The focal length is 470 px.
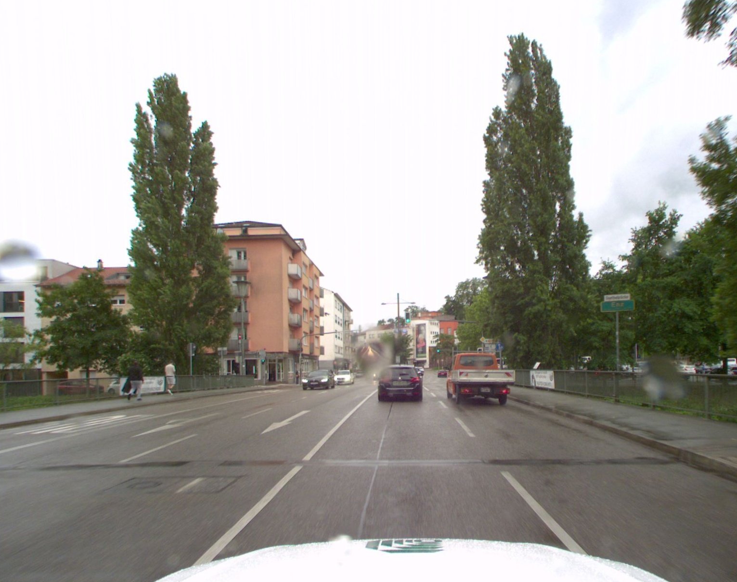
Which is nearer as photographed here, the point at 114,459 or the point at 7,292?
the point at 114,459

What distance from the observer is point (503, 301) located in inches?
1487

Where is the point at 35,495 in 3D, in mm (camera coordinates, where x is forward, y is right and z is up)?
(5600, -4004, -2444)

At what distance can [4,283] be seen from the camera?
181 ft

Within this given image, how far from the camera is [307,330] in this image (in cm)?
6076

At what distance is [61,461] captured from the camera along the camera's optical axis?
300 inches

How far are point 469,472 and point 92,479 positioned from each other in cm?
514

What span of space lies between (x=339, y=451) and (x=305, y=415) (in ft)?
17.7

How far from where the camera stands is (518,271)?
3754 centimetres

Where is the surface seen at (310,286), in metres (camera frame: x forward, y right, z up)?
(64.51, -7.57, 0.39)

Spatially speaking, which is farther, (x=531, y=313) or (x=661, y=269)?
(x=661, y=269)

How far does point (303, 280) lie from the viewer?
58.5 metres

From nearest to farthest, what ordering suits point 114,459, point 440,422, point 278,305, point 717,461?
point 717,461 → point 114,459 → point 440,422 → point 278,305

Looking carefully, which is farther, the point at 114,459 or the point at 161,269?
the point at 161,269

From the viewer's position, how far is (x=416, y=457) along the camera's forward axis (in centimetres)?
717

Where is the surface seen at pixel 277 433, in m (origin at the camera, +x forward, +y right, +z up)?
(9.62, -1.88, -2.97)

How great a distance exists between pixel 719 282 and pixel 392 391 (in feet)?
34.7

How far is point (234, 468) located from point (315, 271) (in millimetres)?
60542

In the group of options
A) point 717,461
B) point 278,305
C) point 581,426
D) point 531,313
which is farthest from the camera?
point 278,305

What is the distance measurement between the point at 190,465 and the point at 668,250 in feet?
145

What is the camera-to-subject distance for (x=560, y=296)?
1513 inches

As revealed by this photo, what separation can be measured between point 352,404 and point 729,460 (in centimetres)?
1132

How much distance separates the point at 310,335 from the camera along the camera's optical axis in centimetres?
6465
